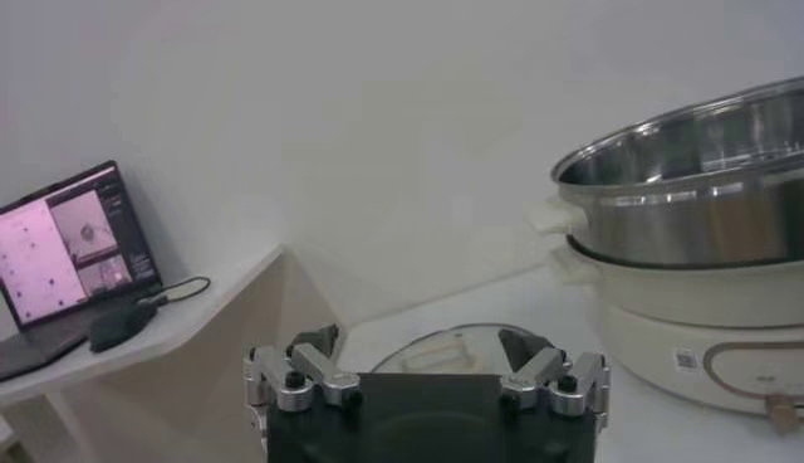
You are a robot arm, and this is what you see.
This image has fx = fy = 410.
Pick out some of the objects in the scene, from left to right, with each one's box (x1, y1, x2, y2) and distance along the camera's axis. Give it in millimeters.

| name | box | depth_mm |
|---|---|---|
| laptop | [0, 161, 162, 380] | 798 |
| black computer mouse | [89, 301, 162, 352] | 524 |
| white electric cooker | [528, 78, 804, 434] | 296 |
| stainless steel steamer pot | [551, 78, 804, 269] | 273 |

